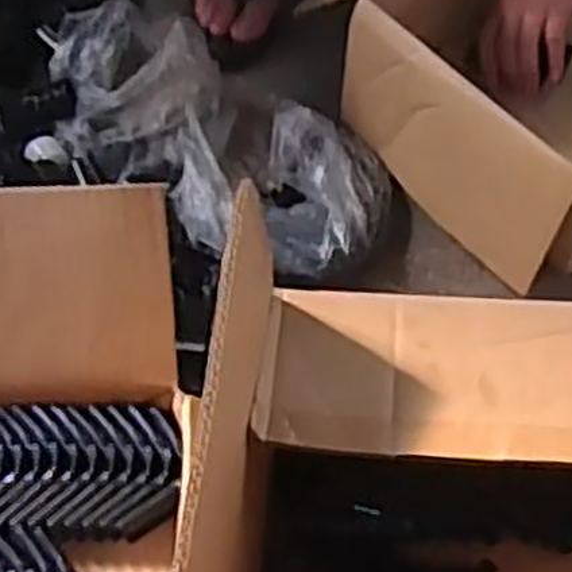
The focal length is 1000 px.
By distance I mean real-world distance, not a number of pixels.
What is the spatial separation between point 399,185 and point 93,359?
34.8 centimetres

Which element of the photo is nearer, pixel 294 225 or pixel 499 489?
pixel 499 489

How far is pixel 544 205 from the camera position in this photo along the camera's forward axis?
764 millimetres

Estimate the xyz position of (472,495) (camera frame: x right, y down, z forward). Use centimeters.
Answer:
(13.8, 15.5, 72.4)

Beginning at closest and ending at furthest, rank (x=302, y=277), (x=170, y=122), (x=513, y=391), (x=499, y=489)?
(x=513, y=391) → (x=499, y=489) → (x=302, y=277) → (x=170, y=122)

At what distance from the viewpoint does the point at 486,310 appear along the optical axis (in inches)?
26.65

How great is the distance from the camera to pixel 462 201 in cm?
84.6

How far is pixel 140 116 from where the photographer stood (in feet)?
3.12

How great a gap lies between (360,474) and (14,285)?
0.930 feet

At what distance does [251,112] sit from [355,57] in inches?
5.55

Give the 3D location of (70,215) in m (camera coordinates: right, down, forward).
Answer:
(-0.136, -0.045, 0.653)

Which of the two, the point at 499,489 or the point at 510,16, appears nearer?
the point at 499,489

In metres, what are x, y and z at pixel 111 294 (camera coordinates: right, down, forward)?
(-0.112, 0.006, 0.660)

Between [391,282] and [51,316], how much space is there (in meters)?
0.31

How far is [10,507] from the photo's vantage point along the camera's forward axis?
671 millimetres

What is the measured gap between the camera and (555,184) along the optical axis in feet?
2.46

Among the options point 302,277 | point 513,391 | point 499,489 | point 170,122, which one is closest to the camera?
point 513,391

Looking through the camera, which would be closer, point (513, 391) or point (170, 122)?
point (513, 391)

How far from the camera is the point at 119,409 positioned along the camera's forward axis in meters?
0.71

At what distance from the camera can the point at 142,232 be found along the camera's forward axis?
0.65 meters

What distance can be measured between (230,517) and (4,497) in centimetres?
18.4

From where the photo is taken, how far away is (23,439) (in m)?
0.70

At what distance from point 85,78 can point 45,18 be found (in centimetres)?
10.9
